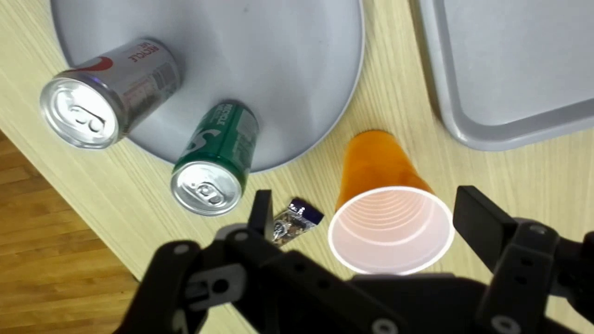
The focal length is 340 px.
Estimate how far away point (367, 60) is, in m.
0.303
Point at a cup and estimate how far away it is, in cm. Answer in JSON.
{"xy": [378, 157], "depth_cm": 28.9}
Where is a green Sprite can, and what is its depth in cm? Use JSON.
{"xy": [227, 139], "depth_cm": 27.0}
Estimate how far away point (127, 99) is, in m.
0.236
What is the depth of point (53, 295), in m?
1.741
